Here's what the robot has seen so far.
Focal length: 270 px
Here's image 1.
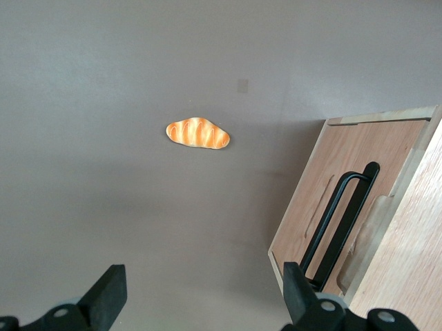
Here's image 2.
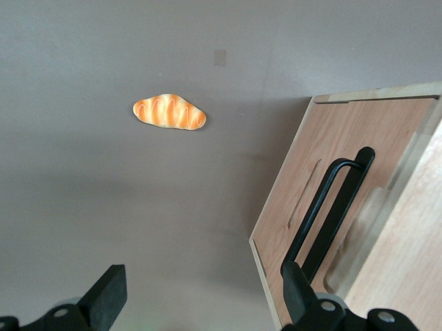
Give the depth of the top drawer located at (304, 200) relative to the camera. Around 41.2 centimetres.
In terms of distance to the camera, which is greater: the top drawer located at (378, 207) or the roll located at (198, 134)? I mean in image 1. The roll.
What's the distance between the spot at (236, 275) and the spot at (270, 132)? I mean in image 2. Around 33.6 centimetres.
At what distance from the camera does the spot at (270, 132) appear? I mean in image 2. Around 54.7 centimetres.
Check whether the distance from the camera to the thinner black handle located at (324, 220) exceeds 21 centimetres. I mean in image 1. Yes.
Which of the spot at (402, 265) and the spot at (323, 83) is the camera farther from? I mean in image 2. The spot at (323, 83).
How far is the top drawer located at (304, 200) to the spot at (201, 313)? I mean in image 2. Around 41.5 centimetres.
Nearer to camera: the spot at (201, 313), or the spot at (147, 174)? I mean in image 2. The spot at (147, 174).
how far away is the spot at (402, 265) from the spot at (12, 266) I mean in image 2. Around 71.8 centimetres.
